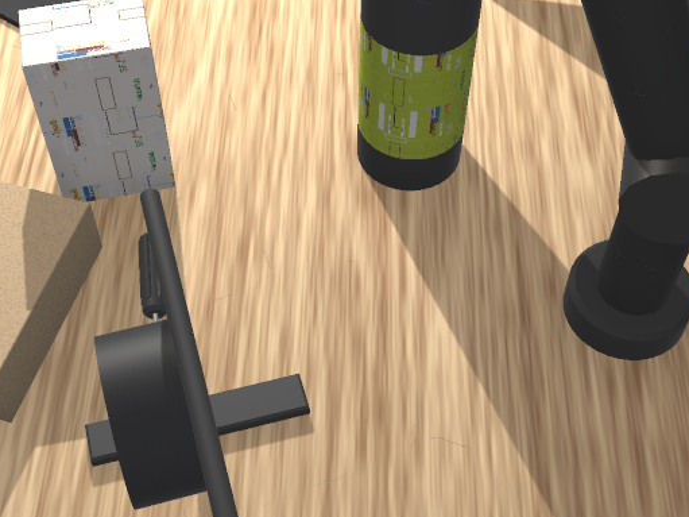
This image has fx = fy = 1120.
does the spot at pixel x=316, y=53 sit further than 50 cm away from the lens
Yes
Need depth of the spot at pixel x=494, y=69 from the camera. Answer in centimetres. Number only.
101.8
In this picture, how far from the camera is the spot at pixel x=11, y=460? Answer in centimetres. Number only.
79.2
